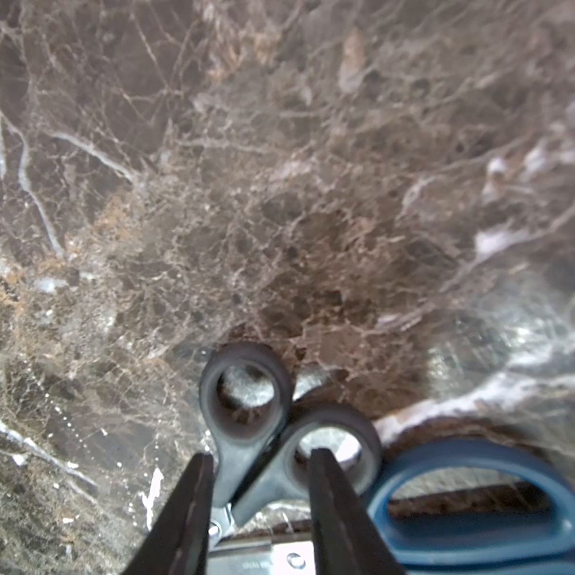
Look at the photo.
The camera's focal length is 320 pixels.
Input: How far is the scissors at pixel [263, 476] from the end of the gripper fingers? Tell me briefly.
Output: 0.019 metres, roughly.
